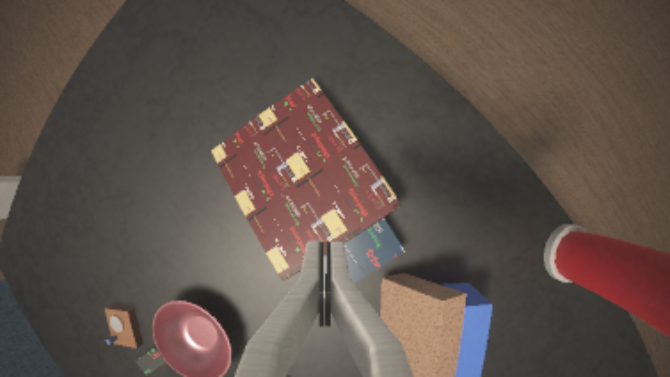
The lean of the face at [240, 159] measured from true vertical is 81 degrees.
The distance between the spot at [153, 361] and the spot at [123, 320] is 9.0 cm.
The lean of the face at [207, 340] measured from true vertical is 89 degrees.
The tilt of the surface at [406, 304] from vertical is 31 degrees.
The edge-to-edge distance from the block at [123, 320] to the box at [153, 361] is 1.6 cm.
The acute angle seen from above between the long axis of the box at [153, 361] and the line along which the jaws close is 38 degrees.
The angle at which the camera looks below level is 86 degrees.
